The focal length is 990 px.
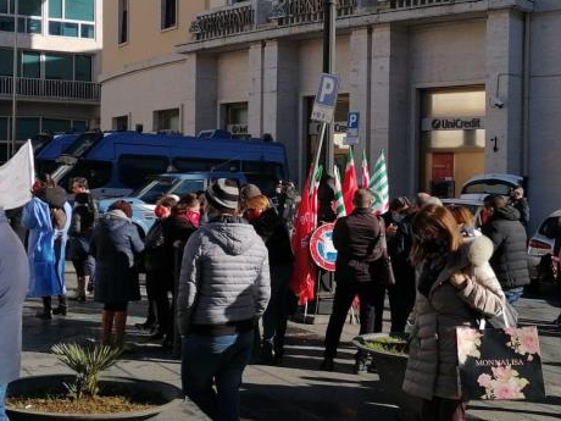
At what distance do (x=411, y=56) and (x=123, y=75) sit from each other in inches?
597

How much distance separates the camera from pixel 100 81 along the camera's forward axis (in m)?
40.0

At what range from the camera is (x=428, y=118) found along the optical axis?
25.3m

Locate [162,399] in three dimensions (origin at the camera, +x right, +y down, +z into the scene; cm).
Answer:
(-67, 107, 565)

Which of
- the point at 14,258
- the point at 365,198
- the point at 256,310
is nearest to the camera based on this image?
the point at 14,258

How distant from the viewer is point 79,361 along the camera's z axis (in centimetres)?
551

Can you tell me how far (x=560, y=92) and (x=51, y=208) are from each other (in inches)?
552

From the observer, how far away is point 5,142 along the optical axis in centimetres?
4790

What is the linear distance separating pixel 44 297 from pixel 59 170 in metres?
9.45

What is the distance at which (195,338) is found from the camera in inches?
224

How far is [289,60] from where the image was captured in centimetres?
2829

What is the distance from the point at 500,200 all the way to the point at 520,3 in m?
14.1

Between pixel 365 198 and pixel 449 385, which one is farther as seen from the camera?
pixel 365 198

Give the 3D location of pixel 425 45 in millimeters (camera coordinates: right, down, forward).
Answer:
(3635, -4147, 24989)

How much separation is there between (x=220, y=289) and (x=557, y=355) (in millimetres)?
5531

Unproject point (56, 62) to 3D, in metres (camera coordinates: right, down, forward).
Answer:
(-11.09, -7.31, 48.70)

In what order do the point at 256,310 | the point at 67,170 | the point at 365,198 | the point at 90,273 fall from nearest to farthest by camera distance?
1. the point at 256,310
2. the point at 365,198
3. the point at 90,273
4. the point at 67,170

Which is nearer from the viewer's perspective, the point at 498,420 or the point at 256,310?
the point at 256,310

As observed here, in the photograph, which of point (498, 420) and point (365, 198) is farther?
point (365, 198)

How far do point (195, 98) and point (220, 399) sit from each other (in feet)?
85.9

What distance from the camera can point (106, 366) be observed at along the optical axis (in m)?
5.63

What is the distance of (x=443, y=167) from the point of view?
82.6 feet

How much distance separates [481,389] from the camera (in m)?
5.31
